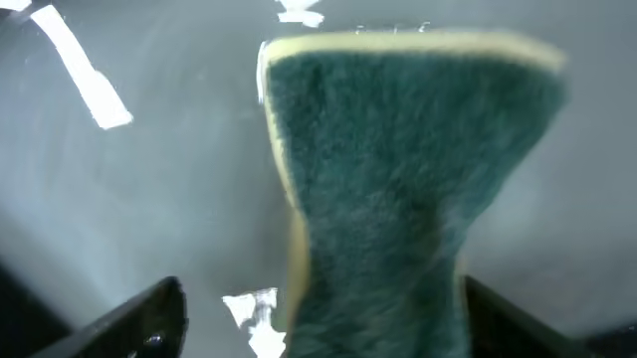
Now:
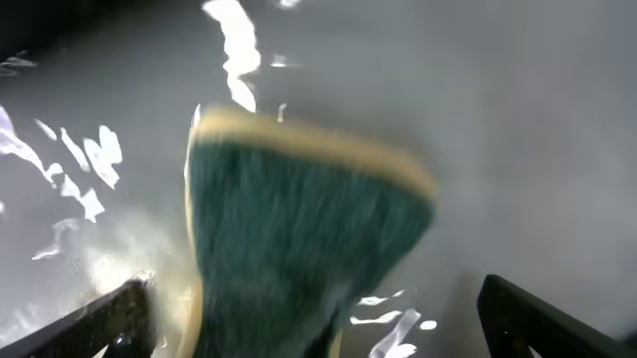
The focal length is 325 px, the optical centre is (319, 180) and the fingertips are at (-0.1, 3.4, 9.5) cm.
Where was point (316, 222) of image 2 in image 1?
[418, 128]
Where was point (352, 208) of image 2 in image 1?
[459, 104]
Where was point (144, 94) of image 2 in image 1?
out of view
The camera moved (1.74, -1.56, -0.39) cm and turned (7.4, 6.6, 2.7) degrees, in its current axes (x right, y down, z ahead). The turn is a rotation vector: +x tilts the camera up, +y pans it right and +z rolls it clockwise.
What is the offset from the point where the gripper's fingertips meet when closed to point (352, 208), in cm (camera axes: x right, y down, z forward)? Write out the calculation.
In image 1: (459, 104)
Lens distortion: small
With the camera's turn undone = (459, 104) rotated by (-7.4, -6.6, -2.7) degrees = (412, 144)
Shift in y = 144 - 208 = -64 px
Pixels from centre = 144 - 180 = -36 px
Depth = (focal length × move down - pixels from centre × move ahead) / shift = (325 × (-1.56) - (-36) × (-0.39)) / (-64) = (-507 - 14.04) / (-64) = -521.04 / (-64) = 8.1 cm
Right of the camera = (x - centre x) × depth / focal length = (352 - 319) × 8.1 / 325 = 0.8 cm
Down from the camera = (y - centre y) × depth / focal length = (208 - 180) × 8.1 / 325 = 0.7 cm
Offset = (right, down, depth) - fingertips = (0.8, 0.7, 8.1) - (-0.1, 3.4, 9.5) = (0.9, -2.7, -1.4) cm
Between the fingers? no
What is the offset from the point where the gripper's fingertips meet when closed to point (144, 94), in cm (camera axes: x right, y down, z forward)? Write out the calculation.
In image 1: out of view, so can't triangulate
Depth by eye ≈ 8.2 cm
Right of the camera = (x - centre x) × depth / focal length = (144 - 319) × 8.2 / 325 = -4.4 cm
Down from the camera = (y - centre y) × depth / focal length = (94 - 180) × 8.2 / 325 = -2.2 cm
Offset = (right, down, depth) - fingertips = (-4.4, -2.2, 8.2) - (-0.1, 3.4, 9.5) = (-4.3, -5.6, -1.3) cm
Between the fingers? no
